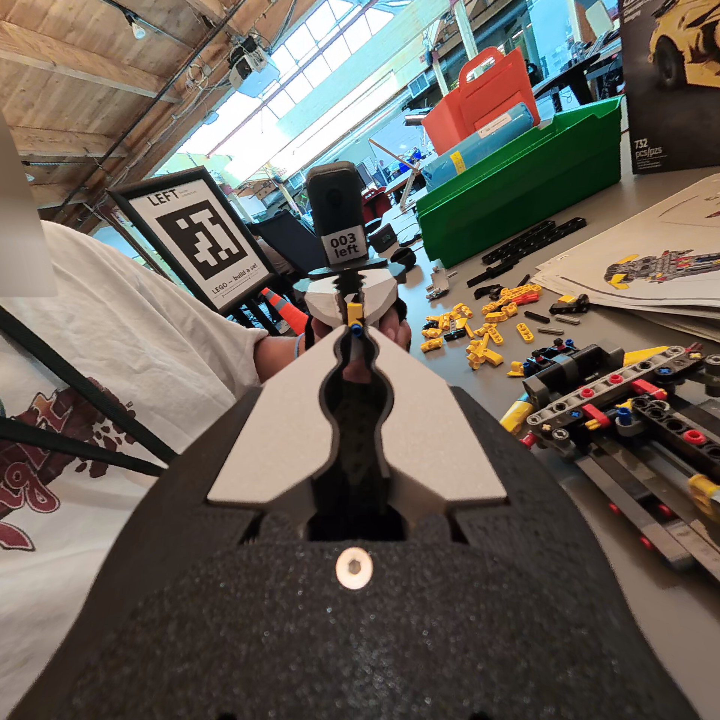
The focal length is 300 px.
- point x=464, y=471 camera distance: 69 mm
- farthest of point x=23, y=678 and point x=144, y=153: point x=144, y=153
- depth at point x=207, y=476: 69 mm
